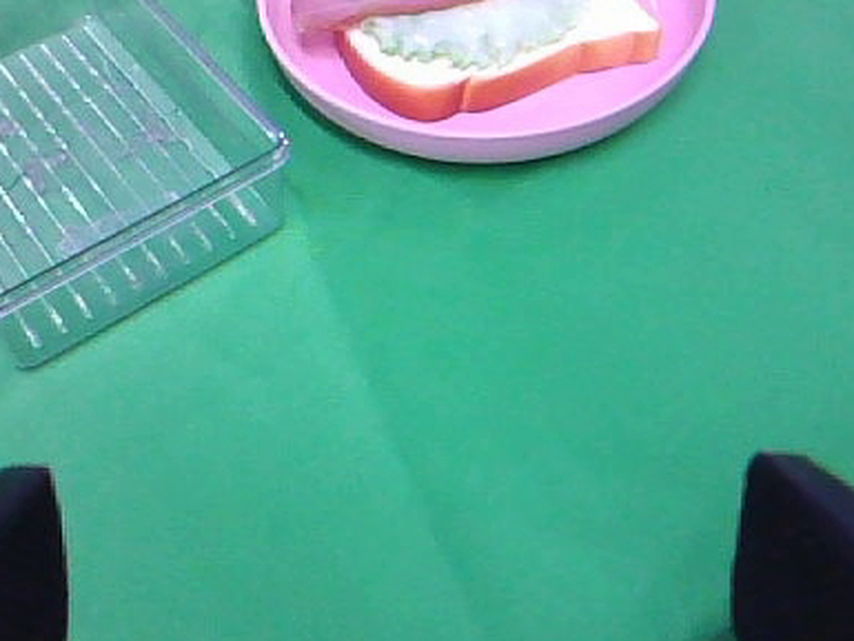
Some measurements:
The forward distance from the fingertips along the tool axis to the bread slice @ [613, 32] is 15.5 inches.
Measured against the claw, the bread slice @ [613, 32] lies right.
